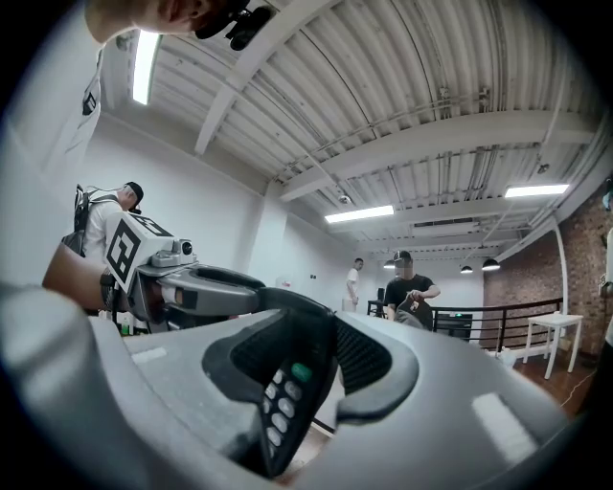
The image puts point (286, 247) at a depth of 2.98m.
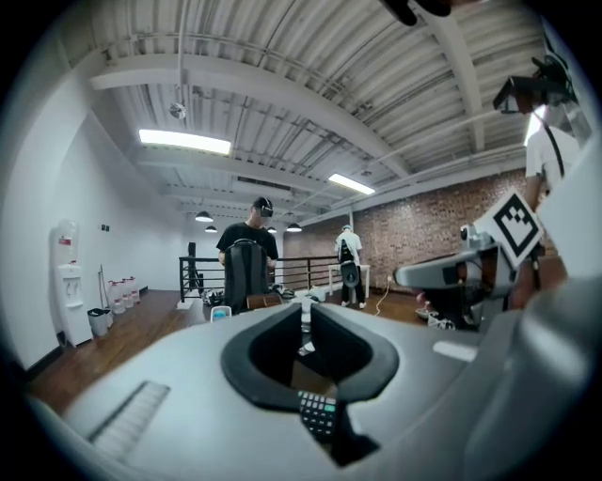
The image puts point (350, 152) at a depth of 2.39m.
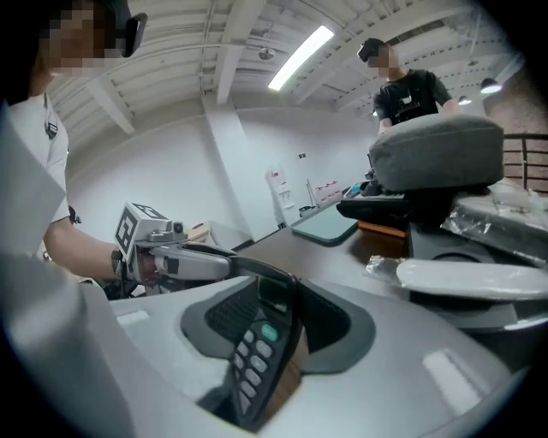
The image puts point (205, 162) at a depth of 1.95m.
